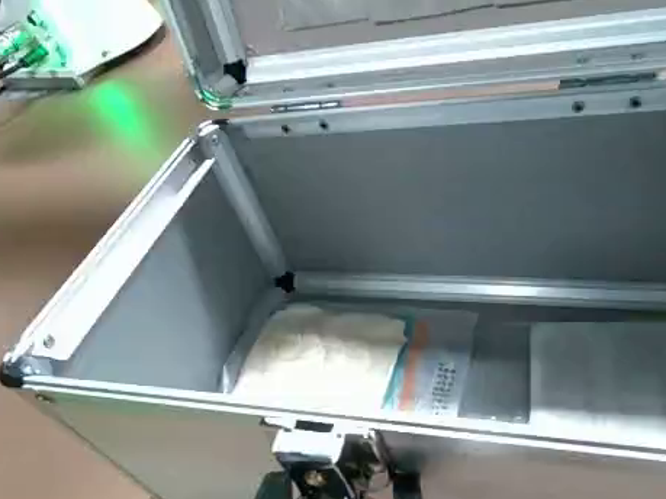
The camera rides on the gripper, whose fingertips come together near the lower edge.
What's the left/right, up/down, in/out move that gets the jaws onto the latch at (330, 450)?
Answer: 0.003 metres left / 0.020 metres up / 0.015 metres back
